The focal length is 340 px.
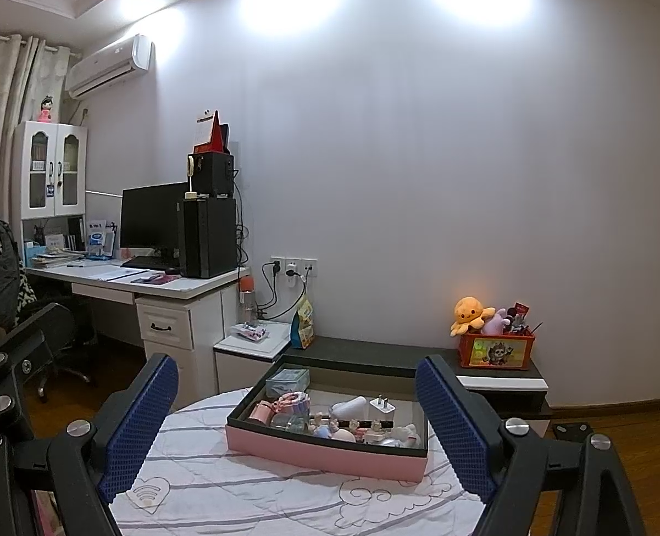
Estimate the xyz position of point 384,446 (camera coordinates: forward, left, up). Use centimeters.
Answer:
(37.6, -7.3, -22.0)

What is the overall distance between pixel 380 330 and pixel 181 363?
93.2cm

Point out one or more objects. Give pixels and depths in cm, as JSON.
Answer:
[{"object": "white charger plug", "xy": [383, 408], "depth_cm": 47.1}, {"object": "quilted round table", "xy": [274, 523], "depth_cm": 29.9}, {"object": "pink tray", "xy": [330, 458], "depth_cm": 39.3}]

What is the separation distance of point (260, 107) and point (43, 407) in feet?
6.677

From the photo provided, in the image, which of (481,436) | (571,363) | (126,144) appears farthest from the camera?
(126,144)

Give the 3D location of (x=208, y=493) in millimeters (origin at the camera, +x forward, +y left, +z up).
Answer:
(330, 142, -279)

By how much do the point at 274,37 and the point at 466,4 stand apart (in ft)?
3.454

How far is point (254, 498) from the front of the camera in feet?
1.097

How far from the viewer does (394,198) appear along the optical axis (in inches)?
59.19

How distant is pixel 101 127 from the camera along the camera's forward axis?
1898mm

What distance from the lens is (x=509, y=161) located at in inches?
53.09

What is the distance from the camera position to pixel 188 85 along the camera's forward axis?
1.675m

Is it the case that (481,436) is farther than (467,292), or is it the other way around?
(467,292)

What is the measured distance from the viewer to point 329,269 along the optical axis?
1.629m

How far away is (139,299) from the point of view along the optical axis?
1287mm

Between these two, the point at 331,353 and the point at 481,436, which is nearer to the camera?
the point at 481,436

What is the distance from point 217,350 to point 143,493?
1146 mm

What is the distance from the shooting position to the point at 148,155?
5.929ft
